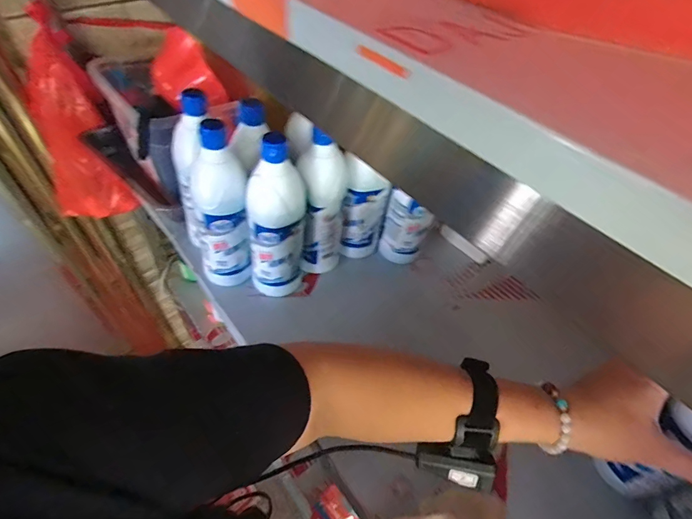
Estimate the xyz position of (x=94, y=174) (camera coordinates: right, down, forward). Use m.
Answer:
(-0.496, -0.169, 0.771)

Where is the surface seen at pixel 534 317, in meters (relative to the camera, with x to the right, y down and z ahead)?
(0.283, 0.088, 0.585)

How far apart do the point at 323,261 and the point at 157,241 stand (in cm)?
67.3

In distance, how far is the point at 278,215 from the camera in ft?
1.484

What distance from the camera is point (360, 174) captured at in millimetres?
502

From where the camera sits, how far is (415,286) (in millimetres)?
630

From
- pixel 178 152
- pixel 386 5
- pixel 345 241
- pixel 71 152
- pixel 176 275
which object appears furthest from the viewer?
pixel 176 275

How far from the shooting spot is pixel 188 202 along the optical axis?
0.521m

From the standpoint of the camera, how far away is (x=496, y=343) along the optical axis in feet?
1.944

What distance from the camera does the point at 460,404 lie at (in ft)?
1.060

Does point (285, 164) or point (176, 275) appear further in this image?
point (176, 275)

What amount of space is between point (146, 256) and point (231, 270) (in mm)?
687

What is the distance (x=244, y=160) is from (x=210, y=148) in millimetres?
66

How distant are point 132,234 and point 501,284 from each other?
0.902 meters

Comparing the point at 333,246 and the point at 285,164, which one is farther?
the point at 333,246

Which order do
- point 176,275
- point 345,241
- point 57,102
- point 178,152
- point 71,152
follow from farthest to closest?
point 176,275, point 71,152, point 57,102, point 345,241, point 178,152

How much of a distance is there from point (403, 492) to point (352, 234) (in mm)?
335

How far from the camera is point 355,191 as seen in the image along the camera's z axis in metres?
0.516

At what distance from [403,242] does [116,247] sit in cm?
86.7

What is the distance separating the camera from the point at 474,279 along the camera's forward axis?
61.2 centimetres

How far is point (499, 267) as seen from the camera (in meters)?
0.607

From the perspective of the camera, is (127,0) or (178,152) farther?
(127,0)

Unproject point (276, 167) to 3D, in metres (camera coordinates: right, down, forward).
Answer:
(-0.075, -0.100, 0.425)
